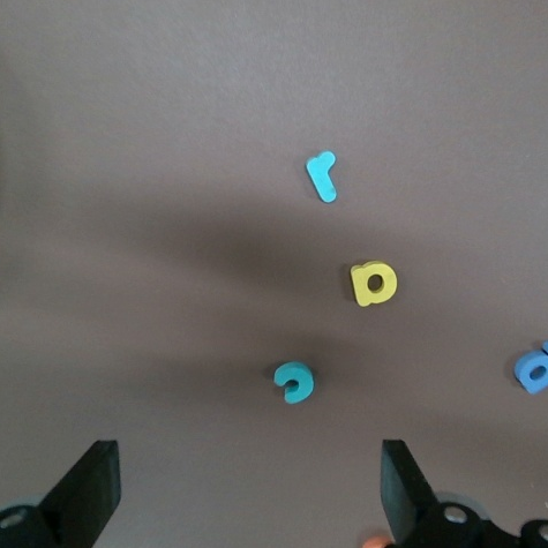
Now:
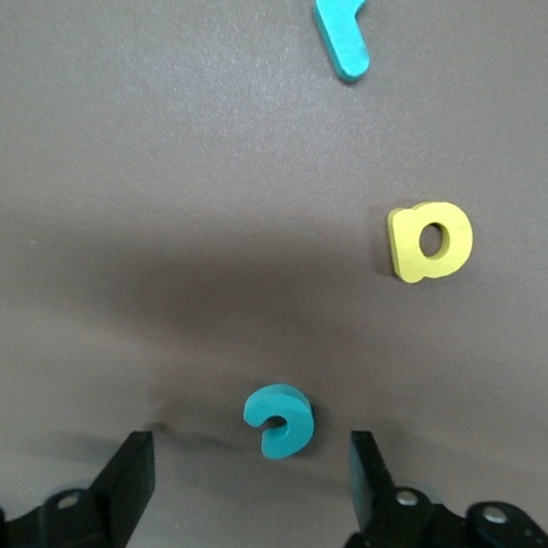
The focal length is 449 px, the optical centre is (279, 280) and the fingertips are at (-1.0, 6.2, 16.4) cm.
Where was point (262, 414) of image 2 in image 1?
[284, 379]
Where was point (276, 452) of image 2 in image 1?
[292, 399]
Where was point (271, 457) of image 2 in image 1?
[290, 402]
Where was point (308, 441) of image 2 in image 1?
[311, 392]
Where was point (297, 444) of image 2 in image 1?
[304, 394]
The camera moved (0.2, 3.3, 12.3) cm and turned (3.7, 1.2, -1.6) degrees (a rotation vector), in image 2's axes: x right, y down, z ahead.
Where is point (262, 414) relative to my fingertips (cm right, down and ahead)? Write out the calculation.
In image 1: (284, 379)
Lens distortion: small, but the point shifts too little to triangulate reliably
Estimated depth ≈ 15.2 cm
Right of the camera = (x − centre x) × depth ÷ focal length = (262 − 279) × 15.2 ÷ 449 = -0.6 cm
Down from the camera = (y − centre y) × depth ÷ focal length = (414 − 280) × 15.2 ÷ 449 = 4.5 cm
Offset = (right, down, depth) − fingertips = (-0.6, 4.5, 15.2) − (-1.0, 6.2, 16.4) = (0.4, -1.7, -1.2) cm
Between the fingers? maybe
